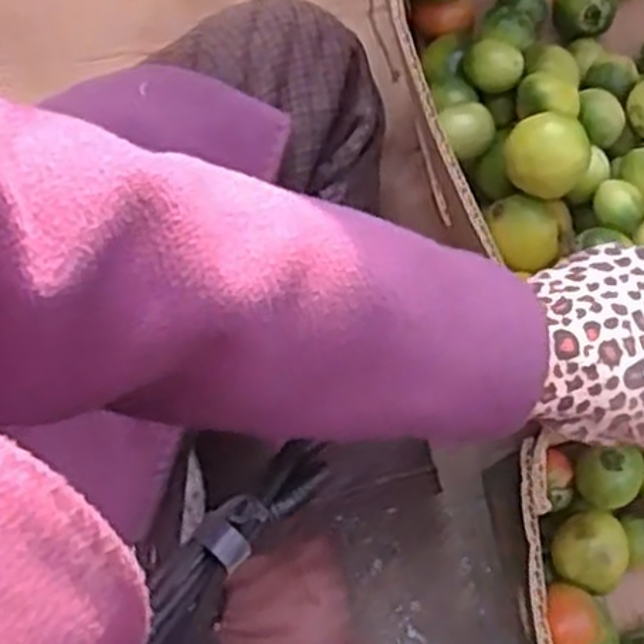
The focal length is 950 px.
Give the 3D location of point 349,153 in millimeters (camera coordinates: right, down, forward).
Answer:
(16, -95, 533)

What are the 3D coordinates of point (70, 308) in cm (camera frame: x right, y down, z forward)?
(-6.8, -0.4, 26.8)

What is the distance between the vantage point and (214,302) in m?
0.287

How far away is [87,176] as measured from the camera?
0.907 feet

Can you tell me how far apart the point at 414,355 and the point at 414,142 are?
0.333 meters

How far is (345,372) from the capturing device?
31.7 cm

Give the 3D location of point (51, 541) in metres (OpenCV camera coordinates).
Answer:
(-0.055, 0.045, 0.203)

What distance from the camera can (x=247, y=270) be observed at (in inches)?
11.61

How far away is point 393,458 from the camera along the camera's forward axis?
0.554m

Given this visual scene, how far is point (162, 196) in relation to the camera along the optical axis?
0.925 ft

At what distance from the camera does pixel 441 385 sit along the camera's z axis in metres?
0.332

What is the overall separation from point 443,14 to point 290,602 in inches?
15.15

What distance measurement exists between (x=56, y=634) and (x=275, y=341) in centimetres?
12.2

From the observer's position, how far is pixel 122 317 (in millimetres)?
276

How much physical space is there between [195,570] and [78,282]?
13.8cm

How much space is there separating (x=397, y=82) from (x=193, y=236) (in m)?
0.386

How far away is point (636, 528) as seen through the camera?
1.815ft
